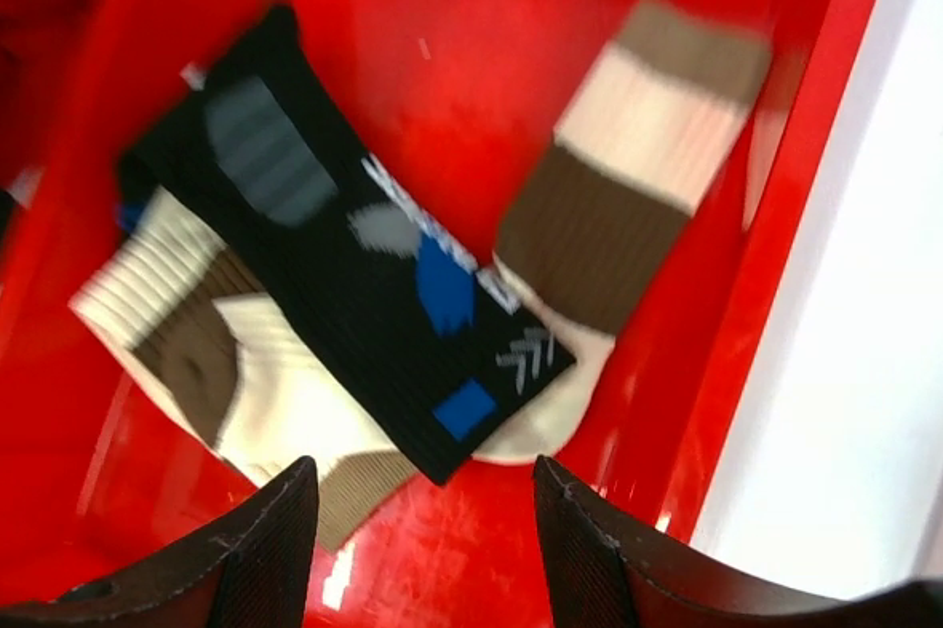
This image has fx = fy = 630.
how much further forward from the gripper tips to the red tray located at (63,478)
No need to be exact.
Approximately 9 cm.
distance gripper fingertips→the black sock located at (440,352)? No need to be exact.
Approximately 12 cm.
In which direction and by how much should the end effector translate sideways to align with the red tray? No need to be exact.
18 cm left.
